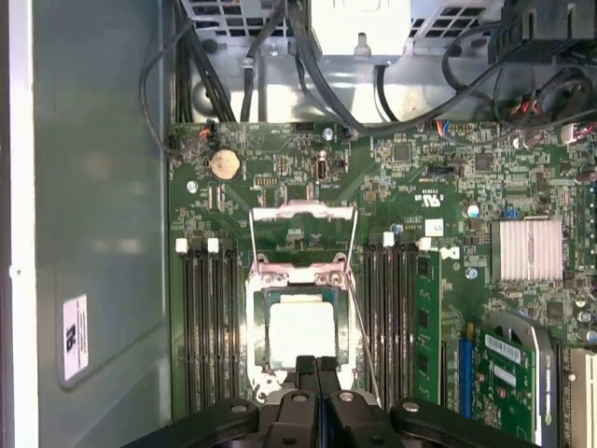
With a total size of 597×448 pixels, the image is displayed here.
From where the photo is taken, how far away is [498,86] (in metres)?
0.254

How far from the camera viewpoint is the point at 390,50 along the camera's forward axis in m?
0.178

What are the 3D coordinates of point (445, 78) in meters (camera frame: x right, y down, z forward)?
(0.103, -0.103, 0.254)

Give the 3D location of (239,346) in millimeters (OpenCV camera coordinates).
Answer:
(-40, 83, 258)

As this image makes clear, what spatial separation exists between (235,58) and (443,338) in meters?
0.256

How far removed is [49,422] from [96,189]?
3.66 inches

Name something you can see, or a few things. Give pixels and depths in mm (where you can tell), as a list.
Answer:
- thin wire lever (363, 327)
- chip (300, 330): 252 mm
- socket (254, 327): 257 mm
- cover (325, 211): 259 mm

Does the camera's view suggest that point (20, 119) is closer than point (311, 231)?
Yes

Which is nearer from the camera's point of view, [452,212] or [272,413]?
[272,413]

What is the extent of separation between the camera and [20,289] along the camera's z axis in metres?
0.108

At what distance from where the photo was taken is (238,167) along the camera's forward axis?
9.95 inches

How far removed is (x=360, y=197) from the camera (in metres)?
0.262

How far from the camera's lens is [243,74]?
276mm

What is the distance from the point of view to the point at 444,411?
0.106 meters

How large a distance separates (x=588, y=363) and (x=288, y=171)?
0.247 metres

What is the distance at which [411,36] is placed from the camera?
267 millimetres

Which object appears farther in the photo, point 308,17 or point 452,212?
point 452,212

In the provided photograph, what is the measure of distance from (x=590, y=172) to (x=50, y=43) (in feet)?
1.057
